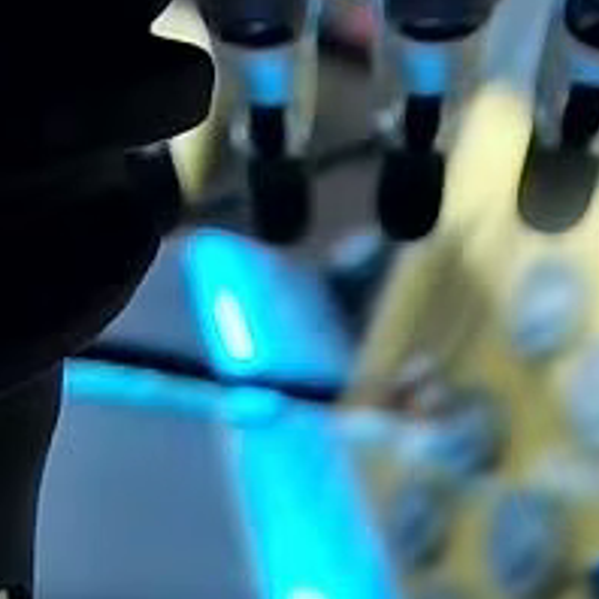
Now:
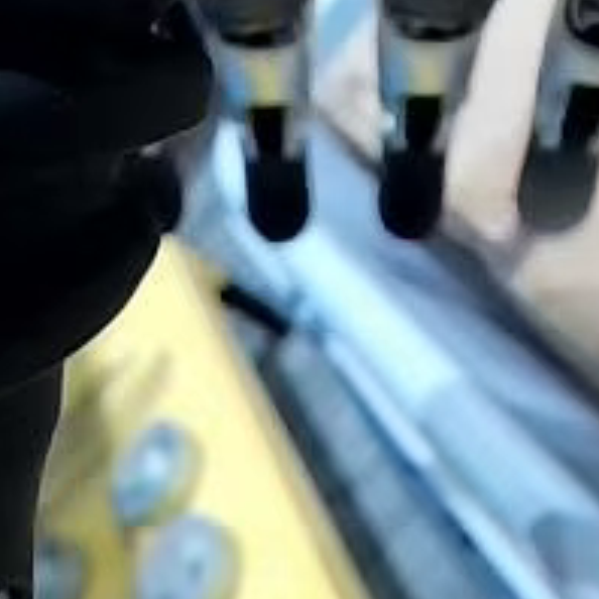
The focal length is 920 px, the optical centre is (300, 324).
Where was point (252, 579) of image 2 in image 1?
out of view
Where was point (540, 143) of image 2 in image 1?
on the gripper
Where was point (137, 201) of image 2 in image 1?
on the gripper
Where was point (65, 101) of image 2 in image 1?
on the gripper
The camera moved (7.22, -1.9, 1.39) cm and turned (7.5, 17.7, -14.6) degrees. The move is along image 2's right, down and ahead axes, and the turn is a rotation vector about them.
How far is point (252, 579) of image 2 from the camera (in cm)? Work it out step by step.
Match in image 1: out of view, so can't triangulate
Depth ≈ 61.5 cm
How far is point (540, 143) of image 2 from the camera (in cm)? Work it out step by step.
Match in image 1: it moves with the camera, so can't triangulate
Depth ≈ 14.8 cm
